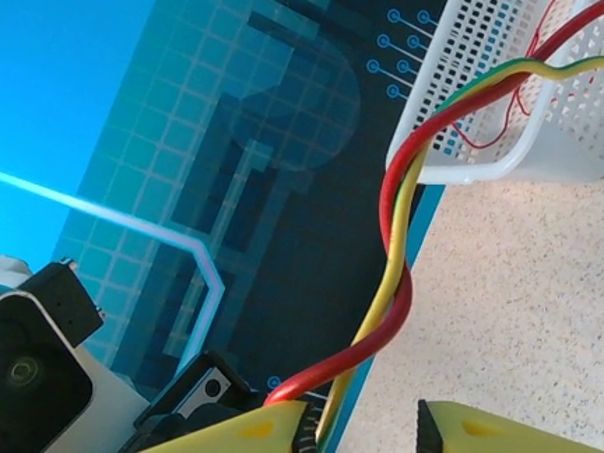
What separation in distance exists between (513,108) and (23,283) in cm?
54.1

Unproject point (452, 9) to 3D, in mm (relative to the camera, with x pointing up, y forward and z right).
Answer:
(242, 593, 167)

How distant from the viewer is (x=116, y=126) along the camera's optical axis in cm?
67.4

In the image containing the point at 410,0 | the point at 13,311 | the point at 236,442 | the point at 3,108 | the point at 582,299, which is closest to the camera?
the point at 236,442

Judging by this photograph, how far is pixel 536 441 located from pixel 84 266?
681 mm

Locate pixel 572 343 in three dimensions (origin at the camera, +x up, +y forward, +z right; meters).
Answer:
(-0.087, 0.386, 0.200)

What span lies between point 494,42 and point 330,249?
33.1cm

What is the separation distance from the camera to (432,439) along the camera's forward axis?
0.252ft

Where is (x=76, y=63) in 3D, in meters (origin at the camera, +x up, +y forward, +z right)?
(0.189, 0.658, -0.260)

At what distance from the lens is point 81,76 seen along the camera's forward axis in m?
0.660

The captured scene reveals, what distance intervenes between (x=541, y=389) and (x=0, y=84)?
2.099 feet

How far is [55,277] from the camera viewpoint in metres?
0.157

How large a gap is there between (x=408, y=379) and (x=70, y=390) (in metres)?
0.487

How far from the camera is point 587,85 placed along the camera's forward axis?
1.229 feet

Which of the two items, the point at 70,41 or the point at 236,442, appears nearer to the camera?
the point at 236,442

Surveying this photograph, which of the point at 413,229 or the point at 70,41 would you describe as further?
the point at 413,229

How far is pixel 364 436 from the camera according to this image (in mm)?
637

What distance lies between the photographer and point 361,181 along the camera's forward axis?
2.424 ft

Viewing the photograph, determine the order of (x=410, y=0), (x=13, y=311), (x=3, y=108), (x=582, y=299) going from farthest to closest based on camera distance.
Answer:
(x=410, y=0), (x=3, y=108), (x=582, y=299), (x=13, y=311)

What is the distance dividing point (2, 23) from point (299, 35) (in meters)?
0.336

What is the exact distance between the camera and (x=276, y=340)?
74.4cm

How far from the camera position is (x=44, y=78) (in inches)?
25.72
